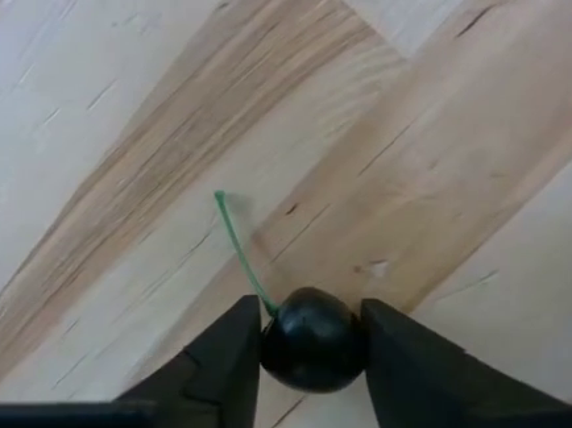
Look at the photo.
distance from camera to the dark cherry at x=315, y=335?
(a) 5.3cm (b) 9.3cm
b
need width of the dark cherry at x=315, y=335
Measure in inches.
0.9in.
